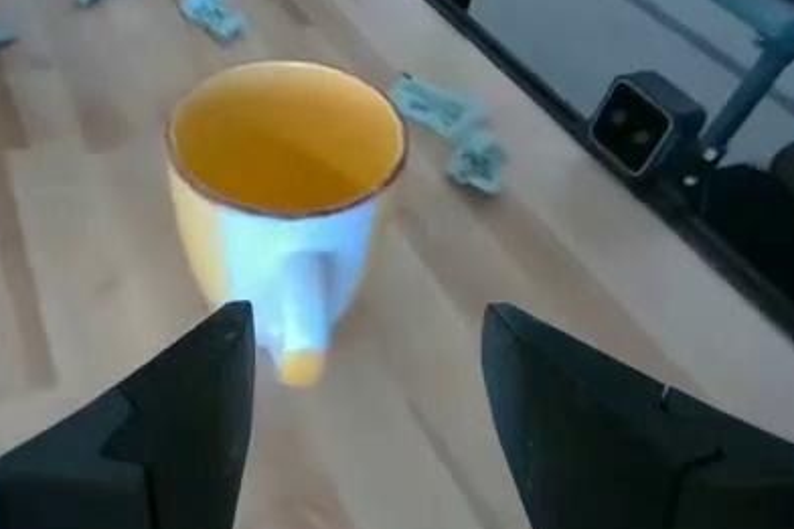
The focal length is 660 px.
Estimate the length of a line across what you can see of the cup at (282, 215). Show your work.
Physical span ≈ 7.4 cm
Endpoints: (168, 173), (371, 249)
Span in the image = √((371 − 168)² + (249 − 173)²) = 217 px
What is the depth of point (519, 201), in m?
0.363
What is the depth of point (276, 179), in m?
0.284
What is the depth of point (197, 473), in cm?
7.1
